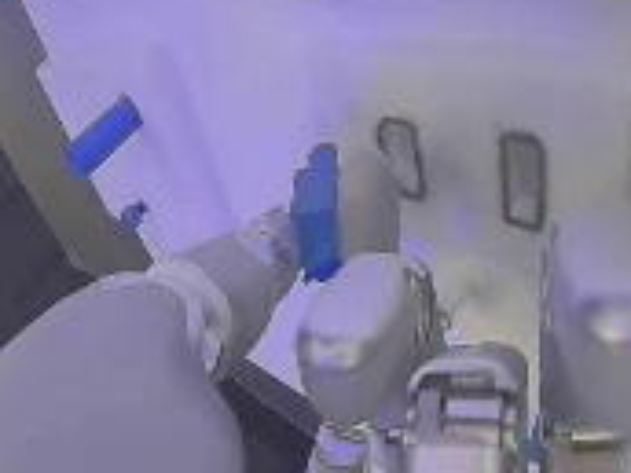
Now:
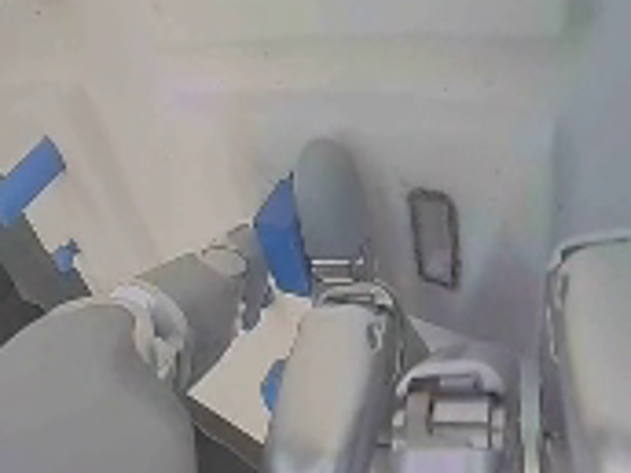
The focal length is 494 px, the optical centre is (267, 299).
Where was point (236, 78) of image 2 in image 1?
[333, 29]
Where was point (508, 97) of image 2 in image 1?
[595, 47]
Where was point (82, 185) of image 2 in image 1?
[158, 142]
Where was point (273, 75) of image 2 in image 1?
[371, 26]
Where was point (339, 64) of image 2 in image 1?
[437, 15]
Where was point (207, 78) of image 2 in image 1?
[302, 30]
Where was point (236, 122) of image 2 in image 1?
[330, 72]
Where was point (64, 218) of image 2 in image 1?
[135, 176]
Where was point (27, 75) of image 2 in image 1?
[106, 33]
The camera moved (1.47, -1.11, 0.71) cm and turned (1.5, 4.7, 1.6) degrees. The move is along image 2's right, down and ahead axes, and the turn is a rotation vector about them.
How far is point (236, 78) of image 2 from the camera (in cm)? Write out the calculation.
In image 1: (333, 29)
Lens distortion: too large to triangulate
Depth by eye ≈ 13.1 cm
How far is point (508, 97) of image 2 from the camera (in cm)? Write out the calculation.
In image 1: (595, 47)
Lens distortion: too large to triangulate
Depth by eye ≈ 8.7 cm
